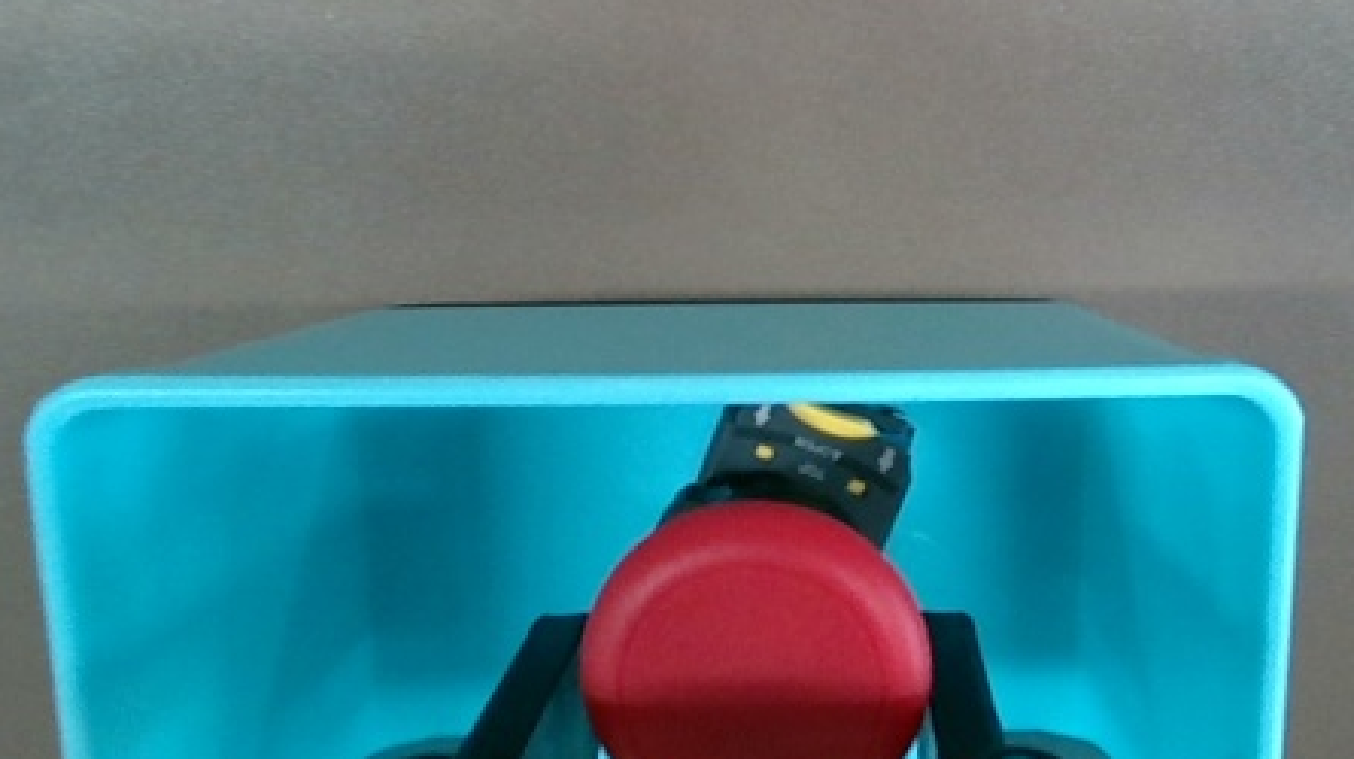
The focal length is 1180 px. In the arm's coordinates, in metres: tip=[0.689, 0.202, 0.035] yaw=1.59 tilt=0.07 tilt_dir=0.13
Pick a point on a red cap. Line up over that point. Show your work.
Red cap: at (754, 645)
Where the gripper would land: (755, 679)
Error right in the picture ≈ 0.002 m
Error up in the picture ≈ 0.021 m
Picture right, in the arm's axes = (cos(yaw), sin(yaw)) = (cos(1.59), sin(1.59)) = (-0.019, 1.000)
Picture up, in the arm's axes = (-sin(yaw), cos(yaw)) = (-1.000, -0.019)
Move = error right × picture right + error up × picture up = 0.002 × (-0.019, 1.000) + 0.021 × (-1.000, -0.019) = (-0.021, 0.002) m
Target = tip + move = (0.689, 0.202) + (-0.021, 0.002) = (0.668, 0.204) m
Distance to move = √((-0.021)² + 0.002²) = 0.021 m
Lined up before moving (within 0.02 m)? 0.021 ≥ 0.02, so no
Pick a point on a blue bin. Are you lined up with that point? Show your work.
Blue bin: at (311, 532)
Where the gripper would land: (755, 679)
Error right in the picture ≈ -0.074 m
Error up in the picture ≈ 0.010 m
Picture right, in the arm's axes = (cos(yaw), sin(yaw)) = (cos(1.59), sin(1.59)) = (-0.019, 1.000)
Picture up, in the arm's axes = (-sin(yaw), cos(yaw)) = (-1.000, -0.019)
Move = error right × picture right + error up × picture up = -0.074 × (-0.019, 1.000) + 0.010 × (-1.000, -0.019) = (-0.009, -0.074) m
Target = tip + move = (0.689, 0.202) + (-0.009, -0.074) = (0.680, 0.128) m
Distance to move = √((-0.009)² + (-0.074)²) = 0.075 m
Lined up (within 0.02 m)? 0.075 ≥ 0.02, so no
